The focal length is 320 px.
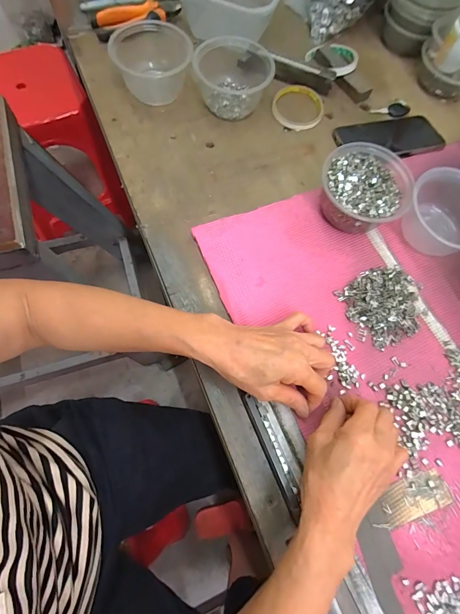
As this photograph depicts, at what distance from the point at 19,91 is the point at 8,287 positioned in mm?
798

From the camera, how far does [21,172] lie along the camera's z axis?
0.535 m

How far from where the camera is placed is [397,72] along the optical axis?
56.6cm

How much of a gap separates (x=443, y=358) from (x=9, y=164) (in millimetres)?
666

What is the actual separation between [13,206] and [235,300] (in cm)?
35.5

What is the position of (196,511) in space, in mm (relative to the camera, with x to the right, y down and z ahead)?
(-98, 591, 932)

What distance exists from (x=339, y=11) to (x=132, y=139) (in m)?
0.429

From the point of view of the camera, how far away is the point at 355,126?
0.521 meters

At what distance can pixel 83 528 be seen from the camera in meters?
0.372

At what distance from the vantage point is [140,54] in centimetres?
51.3

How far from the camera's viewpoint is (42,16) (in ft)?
4.026

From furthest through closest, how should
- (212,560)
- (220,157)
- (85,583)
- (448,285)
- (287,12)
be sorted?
(212,560) → (287,12) → (220,157) → (448,285) → (85,583)

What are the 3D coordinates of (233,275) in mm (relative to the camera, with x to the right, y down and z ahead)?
(4, -40, 407)

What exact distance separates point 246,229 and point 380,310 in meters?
0.198

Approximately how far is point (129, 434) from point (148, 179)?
38.4 cm

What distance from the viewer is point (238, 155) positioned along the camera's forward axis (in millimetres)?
485

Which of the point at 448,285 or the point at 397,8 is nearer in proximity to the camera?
the point at 448,285

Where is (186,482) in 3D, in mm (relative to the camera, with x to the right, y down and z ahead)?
(-68, 276, 506)

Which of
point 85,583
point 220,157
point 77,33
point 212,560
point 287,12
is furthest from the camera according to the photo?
point 212,560

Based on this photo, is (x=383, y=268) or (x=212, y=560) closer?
(x=383, y=268)

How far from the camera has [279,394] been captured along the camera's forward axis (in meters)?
0.320

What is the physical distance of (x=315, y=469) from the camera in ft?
0.937

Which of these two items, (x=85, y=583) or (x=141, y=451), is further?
(x=141, y=451)
